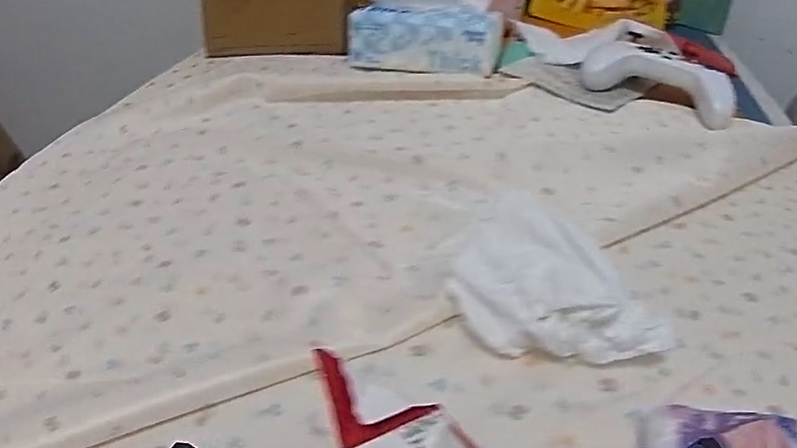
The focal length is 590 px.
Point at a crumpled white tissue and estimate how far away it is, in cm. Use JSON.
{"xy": [554, 292], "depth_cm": 25.9}
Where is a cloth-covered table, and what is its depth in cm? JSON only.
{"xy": [153, 282], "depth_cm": 30.0}
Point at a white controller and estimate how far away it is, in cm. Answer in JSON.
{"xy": [645, 65], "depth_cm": 52.1}
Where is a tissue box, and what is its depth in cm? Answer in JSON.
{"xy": [429, 27], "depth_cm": 50.5}
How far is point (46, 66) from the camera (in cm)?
118.5
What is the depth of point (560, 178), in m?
0.390
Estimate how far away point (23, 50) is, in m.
1.162
